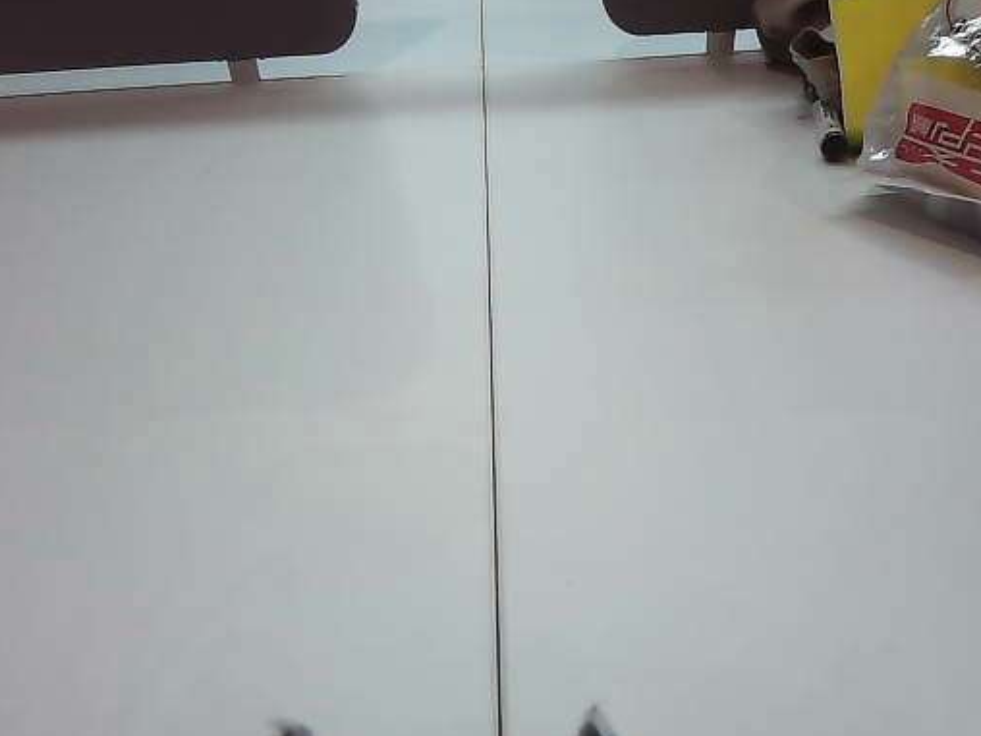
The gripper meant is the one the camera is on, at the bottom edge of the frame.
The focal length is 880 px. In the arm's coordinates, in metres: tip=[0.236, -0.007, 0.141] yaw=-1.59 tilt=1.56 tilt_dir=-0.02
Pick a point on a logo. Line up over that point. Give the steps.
Logo: at (968, 147)
Spot straight below the gripper: below the picture
Gap right in the picture ≈ 0.208 m
Gap up in the picture ≈ 0.362 m
Picture right, in the arm's axes = (cos(yaw), sin(yaw)) = (cos(-1.59), sin(-1.59)) = (-0.019, -1.000)
Picture up, in the arm's axes = (-sin(yaw), cos(yaw)) = (1.000, -0.019)
Move = gap right × picture right + gap up × picture up = 0.208 × (-0.019, -1.000) + 0.362 × (1.000, -0.019) = (0.358, -0.215) m
Target = tip + move = (0.236, -0.007) + (0.358, -0.215) = (0.594, -0.222) m
Distance to move = √(0.358² + (-0.215)²) = 0.418 m
Lined up before moving (within 0.02 m)? 0.418 ≥ 0.02, so no
